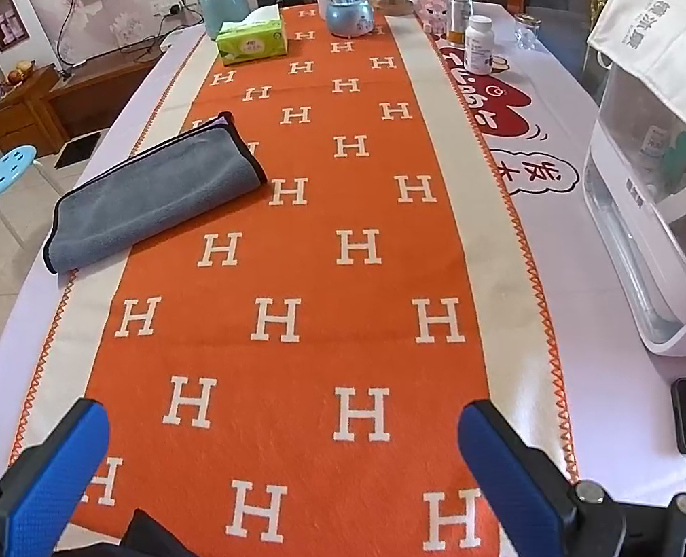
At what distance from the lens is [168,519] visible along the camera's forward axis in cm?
27.4

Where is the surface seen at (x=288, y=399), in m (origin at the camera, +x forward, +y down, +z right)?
(0.337, 0.101, -0.044)

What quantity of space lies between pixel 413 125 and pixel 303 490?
47.9 centimetres

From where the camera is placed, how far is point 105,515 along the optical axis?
0.271m

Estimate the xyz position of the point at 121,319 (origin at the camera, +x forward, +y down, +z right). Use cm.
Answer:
(39.3, 4.4, -23.2)

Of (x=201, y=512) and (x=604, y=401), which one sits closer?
(x=201, y=512)

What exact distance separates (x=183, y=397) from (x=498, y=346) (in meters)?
0.285

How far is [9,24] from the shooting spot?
1647 millimetres

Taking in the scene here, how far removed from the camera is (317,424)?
12.67 inches

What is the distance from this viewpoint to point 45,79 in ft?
6.092

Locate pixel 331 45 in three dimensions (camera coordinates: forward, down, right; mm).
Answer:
(751, -472, -9)

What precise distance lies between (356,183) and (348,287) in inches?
5.95

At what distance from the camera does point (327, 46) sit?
75.0 cm

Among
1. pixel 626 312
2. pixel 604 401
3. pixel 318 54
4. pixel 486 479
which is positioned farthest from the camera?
pixel 318 54

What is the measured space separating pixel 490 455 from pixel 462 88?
2.149 feet

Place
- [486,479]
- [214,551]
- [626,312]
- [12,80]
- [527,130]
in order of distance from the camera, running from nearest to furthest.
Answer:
[486,479] < [214,551] < [626,312] < [527,130] < [12,80]

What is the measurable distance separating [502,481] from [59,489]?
10.3cm

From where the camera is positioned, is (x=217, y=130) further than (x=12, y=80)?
No

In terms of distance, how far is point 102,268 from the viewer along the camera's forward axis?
439 mm

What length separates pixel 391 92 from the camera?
2.019ft

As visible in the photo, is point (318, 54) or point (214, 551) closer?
point (214, 551)

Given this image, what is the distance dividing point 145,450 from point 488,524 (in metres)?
0.290

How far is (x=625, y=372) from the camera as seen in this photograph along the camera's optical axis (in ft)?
1.053
